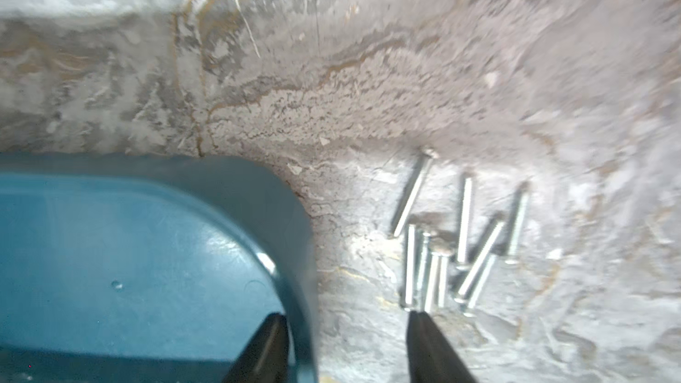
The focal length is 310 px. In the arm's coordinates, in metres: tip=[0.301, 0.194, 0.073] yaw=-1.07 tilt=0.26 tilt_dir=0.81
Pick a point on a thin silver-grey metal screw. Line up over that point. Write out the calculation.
Thin silver-grey metal screw: pixel (428, 154)
Spot straight below the gripper: (363, 233)
Gap right in the image: about 0.029 m
Gap up in the image: about 0.040 m
Image right, in the arm's axes = (cos(yaw), sin(yaw)) = (cos(-1.07), sin(-1.07)) = (0.480, -0.877)
Image up, in the arm's axes = (-sin(yaw), cos(yaw)) = (0.877, 0.480)
Move = gap right * image right + gap up * image up = 0.029 * (0.480, -0.877) + 0.040 * (0.877, 0.480) = (0.049, -0.006) m
Target = tip + move = (0.301, 0.194) + (0.049, -0.006) = (0.350, 0.188) m
Distance to move = sqrt(0.049^2 + (-0.006)^2) = 0.049 m
Lined up before moving (within 0.02 m)? 0.049 >= 0.02, so no
